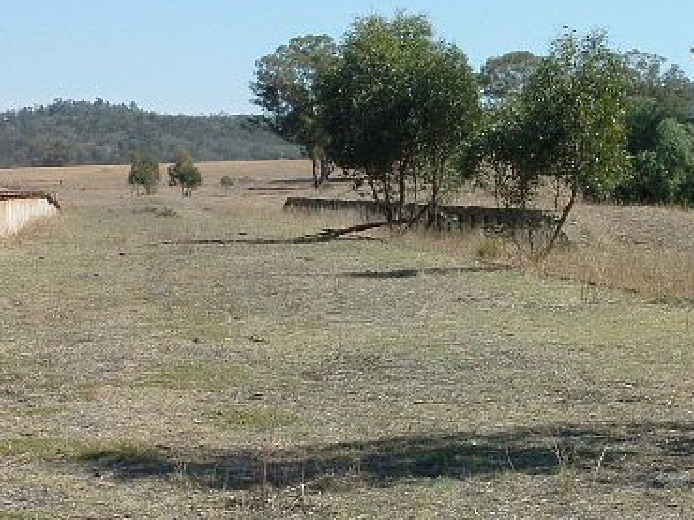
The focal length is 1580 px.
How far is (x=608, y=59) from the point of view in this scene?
31.5m

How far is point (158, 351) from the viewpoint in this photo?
16.3 m

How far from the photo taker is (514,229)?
37.8 meters

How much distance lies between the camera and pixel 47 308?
842 inches

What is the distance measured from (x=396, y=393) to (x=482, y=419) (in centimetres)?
149

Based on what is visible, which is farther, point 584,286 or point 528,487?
point 584,286

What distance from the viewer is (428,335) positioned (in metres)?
18.0

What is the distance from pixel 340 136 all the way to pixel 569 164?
12384 millimetres

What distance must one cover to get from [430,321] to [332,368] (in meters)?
4.60

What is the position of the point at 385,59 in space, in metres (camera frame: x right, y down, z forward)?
(1.02, -5.32, 41.96)

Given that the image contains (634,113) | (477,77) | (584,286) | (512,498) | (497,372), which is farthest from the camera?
(634,113)

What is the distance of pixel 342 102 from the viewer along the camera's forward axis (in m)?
42.8

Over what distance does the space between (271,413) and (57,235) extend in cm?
3428

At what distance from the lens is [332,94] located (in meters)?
43.1

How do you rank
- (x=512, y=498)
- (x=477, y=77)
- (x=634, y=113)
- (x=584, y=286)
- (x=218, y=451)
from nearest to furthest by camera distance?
(x=512, y=498) < (x=218, y=451) < (x=584, y=286) < (x=477, y=77) < (x=634, y=113)

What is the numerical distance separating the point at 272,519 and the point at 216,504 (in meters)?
0.51

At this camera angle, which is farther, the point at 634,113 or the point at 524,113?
the point at 634,113

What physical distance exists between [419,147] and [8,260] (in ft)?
42.4

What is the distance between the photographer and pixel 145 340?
57.1 feet

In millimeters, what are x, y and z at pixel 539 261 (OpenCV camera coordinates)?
(3661, 34, 30410)

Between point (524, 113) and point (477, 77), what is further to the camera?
point (477, 77)

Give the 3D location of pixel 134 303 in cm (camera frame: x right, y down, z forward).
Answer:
(-301, 61, 2223)

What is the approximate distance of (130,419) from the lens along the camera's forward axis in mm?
12022
